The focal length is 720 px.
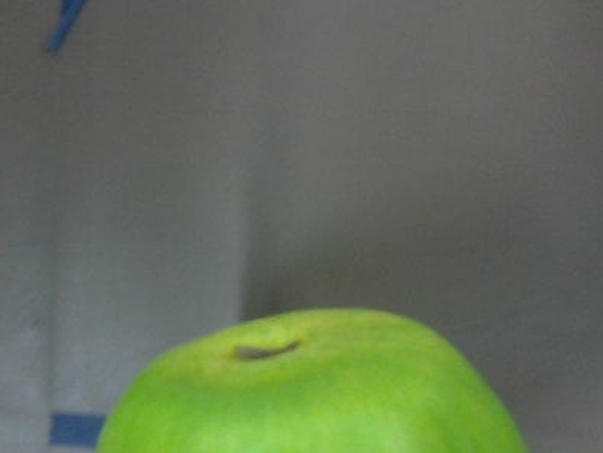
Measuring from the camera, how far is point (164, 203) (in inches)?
7.04

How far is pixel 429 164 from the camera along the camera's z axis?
0.575 feet

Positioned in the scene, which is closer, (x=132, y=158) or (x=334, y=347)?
(x=334, y=347)

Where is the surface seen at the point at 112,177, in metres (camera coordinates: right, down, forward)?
(-0.047, -0.012, 0.178)

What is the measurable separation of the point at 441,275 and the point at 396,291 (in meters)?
0.01

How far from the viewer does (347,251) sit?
18.0cm

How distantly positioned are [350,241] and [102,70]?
7.4cm

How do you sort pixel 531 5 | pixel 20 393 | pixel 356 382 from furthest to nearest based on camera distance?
pixel 20 393 > pixel 531 5 > pixel 356 382

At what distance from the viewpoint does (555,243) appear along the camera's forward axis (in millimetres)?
178

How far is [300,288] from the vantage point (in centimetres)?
18.2

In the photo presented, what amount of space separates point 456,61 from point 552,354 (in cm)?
7.6

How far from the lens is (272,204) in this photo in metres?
0.18

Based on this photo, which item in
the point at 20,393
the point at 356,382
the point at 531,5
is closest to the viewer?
the point at 356,382

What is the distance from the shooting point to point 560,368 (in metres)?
0.18

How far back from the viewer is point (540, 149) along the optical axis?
6.84 inches

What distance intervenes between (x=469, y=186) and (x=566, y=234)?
0.086 ft

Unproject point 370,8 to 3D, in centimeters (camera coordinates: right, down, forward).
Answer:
(1.6, -5.0, 16.9)

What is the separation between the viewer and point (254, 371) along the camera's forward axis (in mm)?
139

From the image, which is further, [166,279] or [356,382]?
[166,279]

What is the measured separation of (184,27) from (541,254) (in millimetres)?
102

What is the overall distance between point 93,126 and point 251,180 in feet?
0.14

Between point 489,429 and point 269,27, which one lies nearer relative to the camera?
point 489,429

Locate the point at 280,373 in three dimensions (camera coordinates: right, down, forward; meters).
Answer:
(-0.004, 0.028, 0.138)
